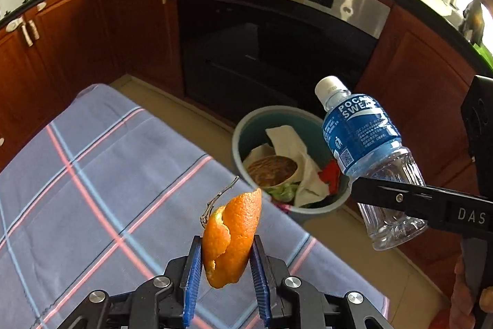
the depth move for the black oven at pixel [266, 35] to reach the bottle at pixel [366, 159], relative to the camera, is closer
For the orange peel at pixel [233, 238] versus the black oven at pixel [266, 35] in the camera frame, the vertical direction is down.
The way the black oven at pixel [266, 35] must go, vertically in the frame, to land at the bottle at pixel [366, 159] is down.
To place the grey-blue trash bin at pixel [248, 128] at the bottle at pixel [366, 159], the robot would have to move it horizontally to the right in the image.
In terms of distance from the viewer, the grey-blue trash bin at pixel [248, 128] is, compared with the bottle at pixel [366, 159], farther.
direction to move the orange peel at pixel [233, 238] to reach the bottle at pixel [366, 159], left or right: right
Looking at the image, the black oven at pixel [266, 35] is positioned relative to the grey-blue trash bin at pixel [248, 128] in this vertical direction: up.
